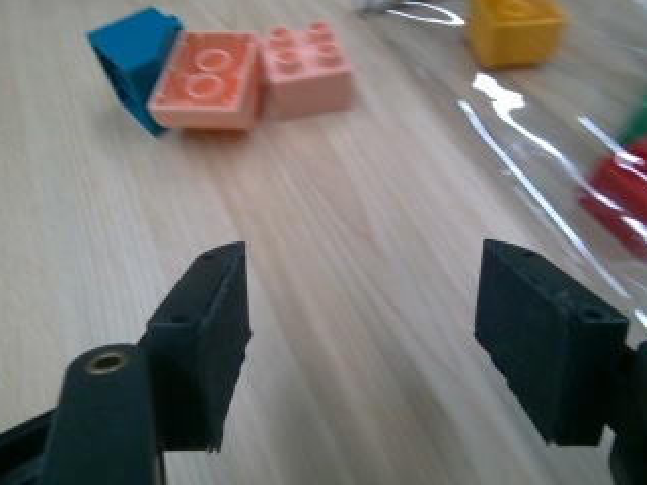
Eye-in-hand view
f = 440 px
Which is closest to the camera between the orange brick at x=205, y=82 and the spot at x=274, y=276? Tell me briefly.
the spot at x=274, y=276

What's farther from the viewpoint: the paler pink brick at x=307, y=65 or the spot at x=645, y=59? Tell me briefly.
Farther: the spot at x=645, y=59

Which lies at the greater depth: the spot at x=641, y=358 or the teal wedge-shaped brick at x=134, y=53? Tell me briefly.
The teal wedge-shaped brick at x=134, y=53 is deeper.

Distance between the orange brick at x=205, y=82 and the teal wedge-shaped brick at x=134, y=53 please
A rough figure will do. Tell me briefly.
My estimate is 26 millimeters.

